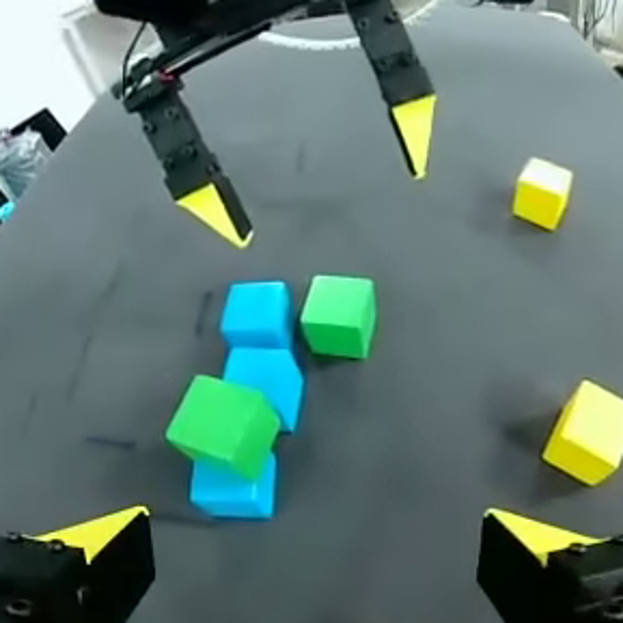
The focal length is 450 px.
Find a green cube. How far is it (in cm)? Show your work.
Location: (223, 425)
Opposite edges: (180, 407), (273, 443)
Span in the image = √((273 − 180)² + (443 − 407)²) = 100 px
Actual span ≈ 3.9 cm
Depth = focal length × actual span / span in the image = 450 × 3.9 / 100 = 17.6 cm
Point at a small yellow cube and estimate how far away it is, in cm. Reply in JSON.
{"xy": [544, 184], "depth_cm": 23.6}
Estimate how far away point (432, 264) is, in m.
0.26
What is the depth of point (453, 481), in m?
0.19
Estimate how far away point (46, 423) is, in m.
0.25
